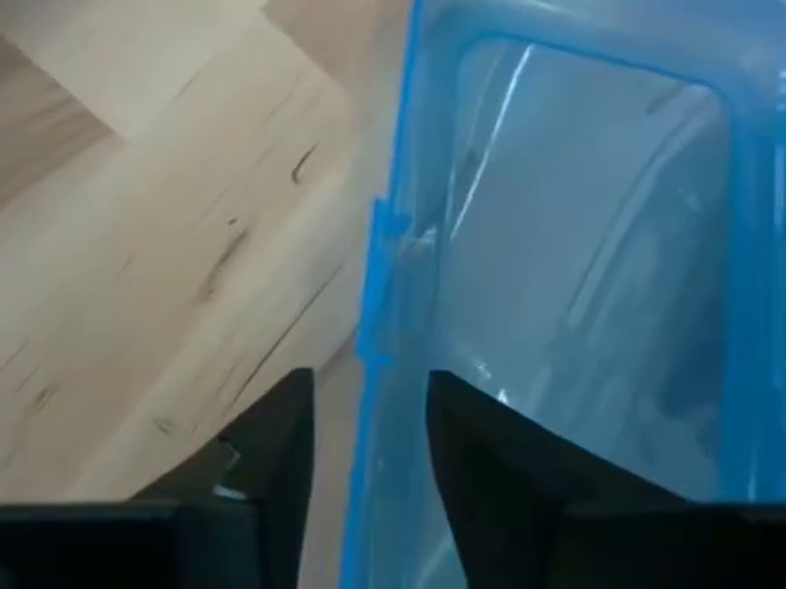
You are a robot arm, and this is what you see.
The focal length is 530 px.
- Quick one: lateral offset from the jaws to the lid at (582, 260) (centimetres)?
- 7.2 cm right.
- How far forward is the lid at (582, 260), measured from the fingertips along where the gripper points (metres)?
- 0.066 m from the fingertips.
